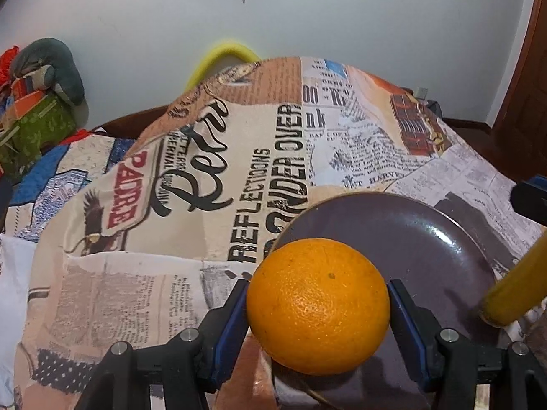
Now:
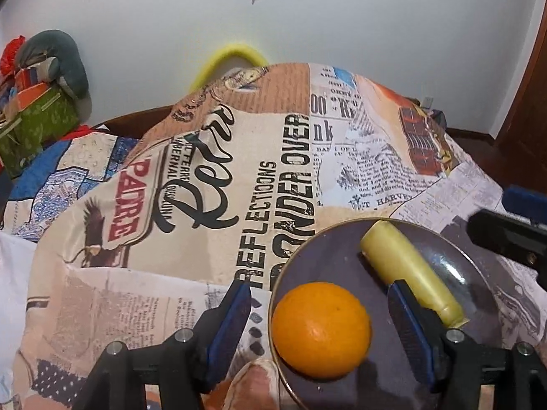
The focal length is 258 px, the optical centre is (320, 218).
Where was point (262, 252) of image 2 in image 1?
[255, 229]
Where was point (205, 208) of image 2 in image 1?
[201, 194]
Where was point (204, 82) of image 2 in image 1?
[198, 80]
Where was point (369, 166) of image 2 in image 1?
[361, 149]
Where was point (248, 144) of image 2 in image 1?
[242, 133]
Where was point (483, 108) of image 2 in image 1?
[478, 97]
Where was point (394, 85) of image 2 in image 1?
[386, 76]
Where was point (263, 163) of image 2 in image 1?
[257, 150]
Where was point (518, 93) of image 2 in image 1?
[513, 81]
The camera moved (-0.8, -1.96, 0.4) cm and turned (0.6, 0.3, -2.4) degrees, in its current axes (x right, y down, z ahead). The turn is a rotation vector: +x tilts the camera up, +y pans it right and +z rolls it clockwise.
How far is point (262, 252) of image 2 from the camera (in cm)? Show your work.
In image 1: (255, 229)
Lens distortion: small
Corrected for the turn = (255, 229) rotated by (-0.6, -0.3, 2.4) degrees = (253, 229)
Disparity in y = 229 - 252 = -23 px
Pixels from centre = 229 - 218 = 11 px
Depth = (focal length * move down - pixels from centre * move ahead) / disparity = (258 * (-1.96) - 11 * 0.4) / (-23) = (-505.68 - 4.4) / (-23) = -510.08 / (-23) = 22.2 cm
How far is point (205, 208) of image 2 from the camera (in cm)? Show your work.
In image 1: (201, 194)
Lens distortion: too large to triangulate
Depth: about 25.3 cm
